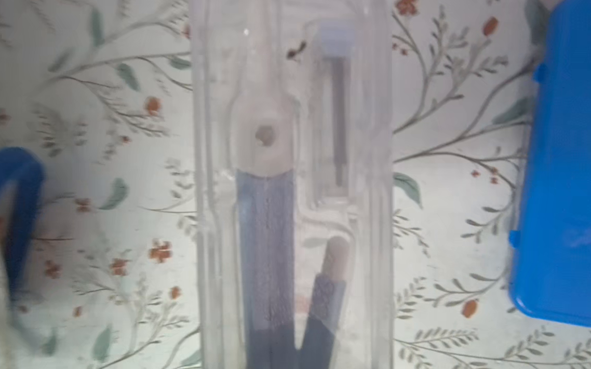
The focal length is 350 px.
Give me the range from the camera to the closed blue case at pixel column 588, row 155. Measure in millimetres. 181mm
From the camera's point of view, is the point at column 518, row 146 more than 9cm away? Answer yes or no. yes
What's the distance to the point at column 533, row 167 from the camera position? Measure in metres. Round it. 0.19m
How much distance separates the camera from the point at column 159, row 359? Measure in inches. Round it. 10in
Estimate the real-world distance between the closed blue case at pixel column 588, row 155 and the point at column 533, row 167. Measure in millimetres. 26mm
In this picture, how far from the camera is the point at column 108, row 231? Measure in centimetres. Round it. 26cm
